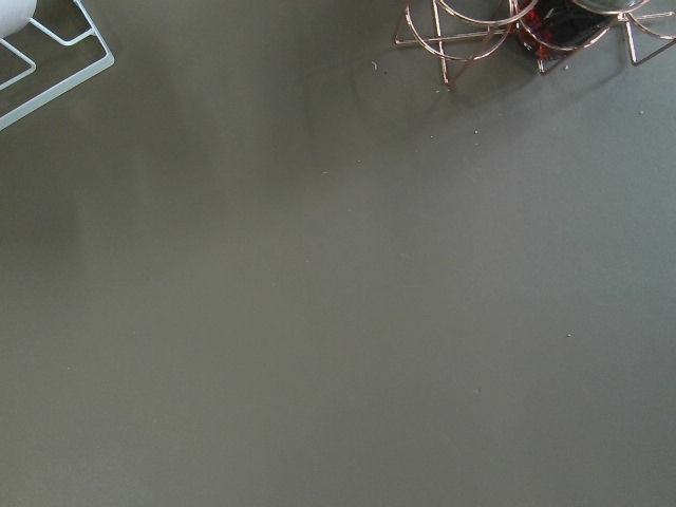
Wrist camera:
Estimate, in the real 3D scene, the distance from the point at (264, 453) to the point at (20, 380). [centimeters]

approx. 21.6cm

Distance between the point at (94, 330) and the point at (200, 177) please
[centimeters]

approx. 15.8cm

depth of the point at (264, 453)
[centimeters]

approx. 42.7cm

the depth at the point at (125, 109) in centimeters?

approx. 42.5cm

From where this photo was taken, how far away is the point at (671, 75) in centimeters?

approx. 45.8cm

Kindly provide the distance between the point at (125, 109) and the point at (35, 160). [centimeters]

approx. 8.7cm

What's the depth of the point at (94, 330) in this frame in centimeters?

approx. 41.9cm

